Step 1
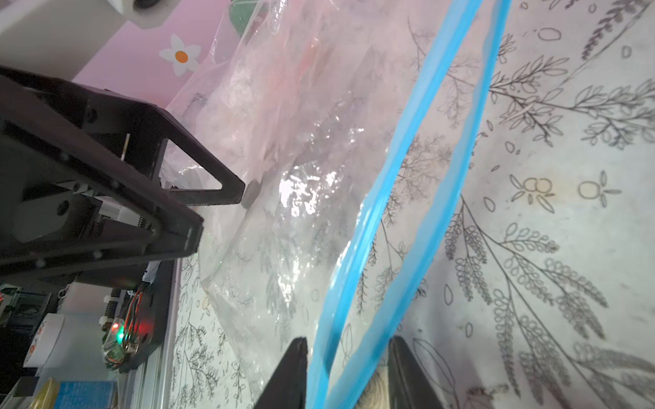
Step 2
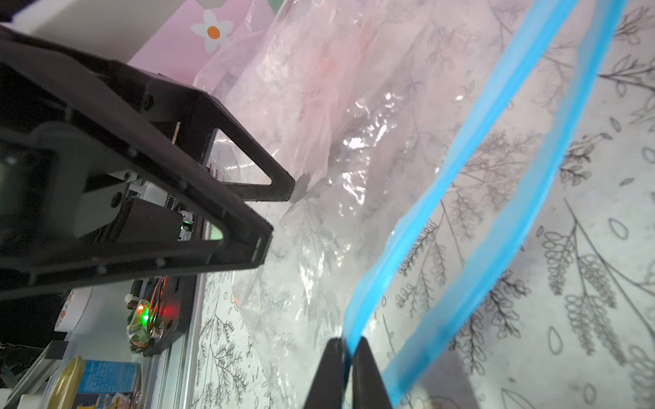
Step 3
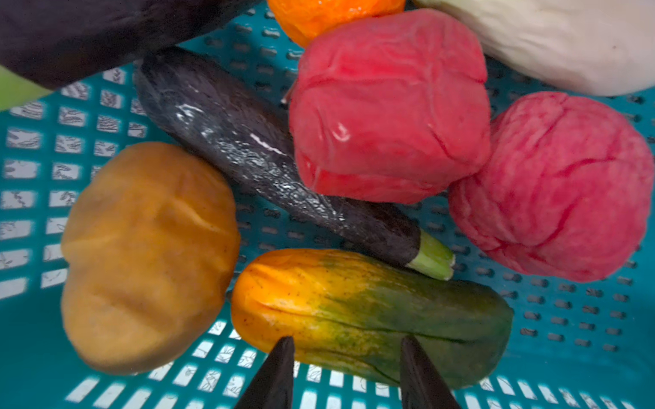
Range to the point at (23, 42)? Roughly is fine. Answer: Roughly 0.09 m
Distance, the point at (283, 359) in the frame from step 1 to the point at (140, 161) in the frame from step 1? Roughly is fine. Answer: Roughly 0.18 m
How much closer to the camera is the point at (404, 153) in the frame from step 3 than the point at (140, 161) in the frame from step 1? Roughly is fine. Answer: 0.11 m
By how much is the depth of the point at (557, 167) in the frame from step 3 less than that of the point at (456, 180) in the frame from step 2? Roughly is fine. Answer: 0.04 m
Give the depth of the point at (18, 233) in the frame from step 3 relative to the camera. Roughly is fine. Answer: Roughly 0.13 m
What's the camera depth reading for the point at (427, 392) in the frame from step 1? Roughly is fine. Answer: Roughly 0.07 m
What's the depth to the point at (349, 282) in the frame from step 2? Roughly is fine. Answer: Roughly 0.15 m
